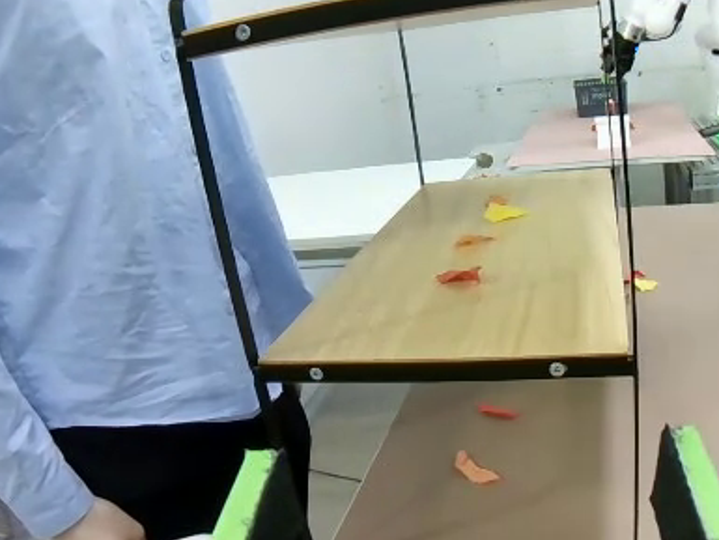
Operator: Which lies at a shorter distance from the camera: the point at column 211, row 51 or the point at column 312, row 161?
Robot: point at column 211, row 51
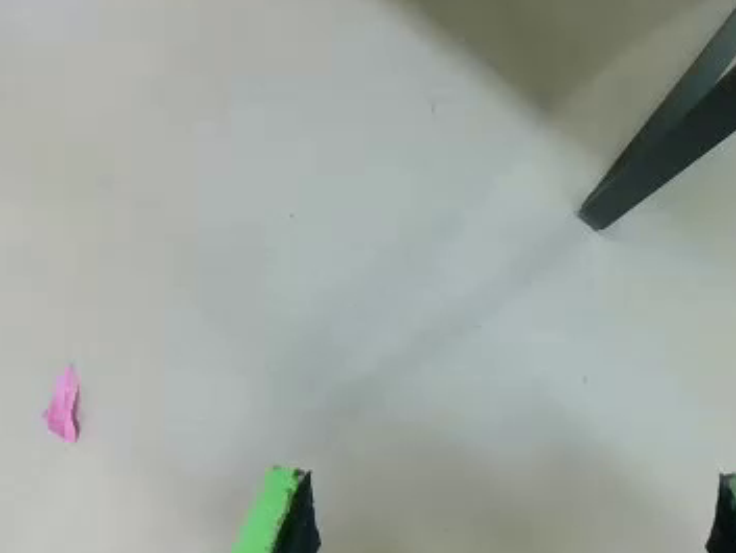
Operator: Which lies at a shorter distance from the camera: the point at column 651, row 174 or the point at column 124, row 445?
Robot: point at column 651, row 174
